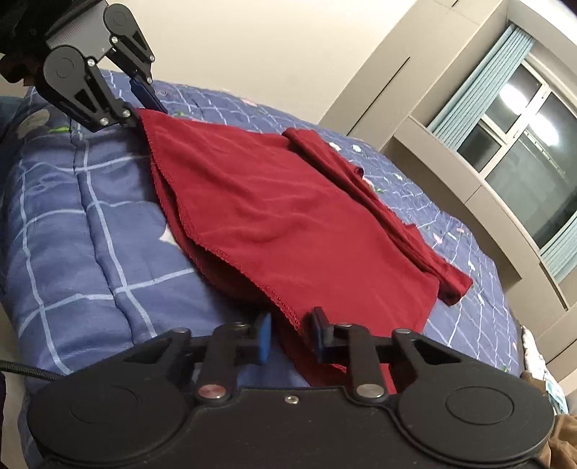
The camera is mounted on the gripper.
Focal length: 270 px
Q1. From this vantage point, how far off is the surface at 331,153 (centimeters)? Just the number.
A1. 48.7

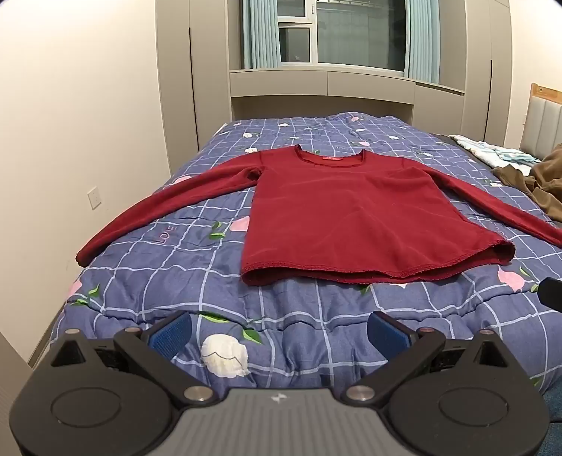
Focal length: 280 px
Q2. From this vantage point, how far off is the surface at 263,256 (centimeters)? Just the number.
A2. 31.0

